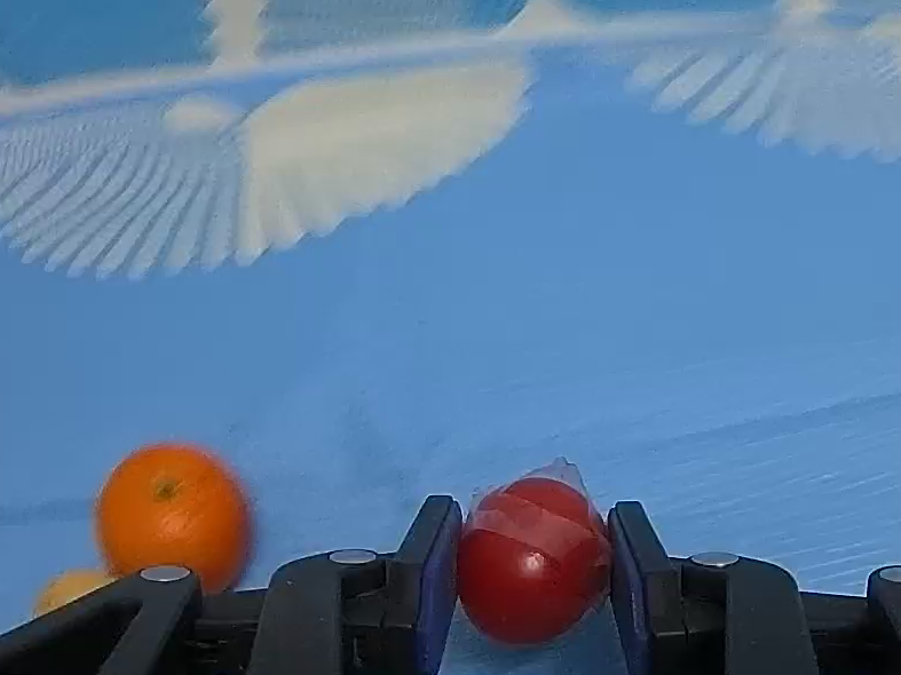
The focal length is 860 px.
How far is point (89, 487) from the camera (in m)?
0.199
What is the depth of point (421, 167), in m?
0.316
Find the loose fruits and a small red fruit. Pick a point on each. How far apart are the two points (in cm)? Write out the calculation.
Loose fruits: at (173, 511), depth ~ 16.4 cm
Small red fruit: at (527, 601), depth ~ 12.3 cm
Difference in the image plane ~ 7.4 cm
Depth difference = 16.4 - 12.3 = 4.1 cm
Total distance = sqrt(difference in the image plane**2 + depth difference**2) = sqrt(7.4**2 + 4.1**2) = 8.5 cm
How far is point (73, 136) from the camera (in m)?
0.366
